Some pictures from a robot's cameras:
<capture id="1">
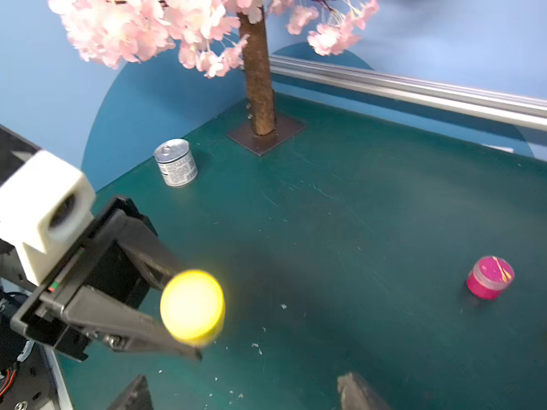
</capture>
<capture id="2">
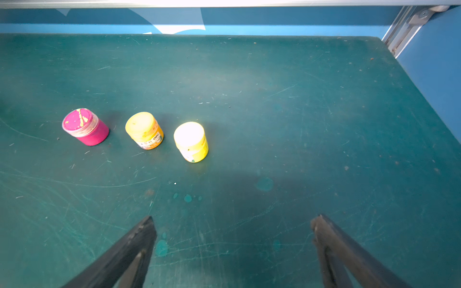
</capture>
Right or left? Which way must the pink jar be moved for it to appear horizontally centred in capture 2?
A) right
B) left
A)
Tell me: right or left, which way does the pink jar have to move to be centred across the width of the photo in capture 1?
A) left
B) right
A)
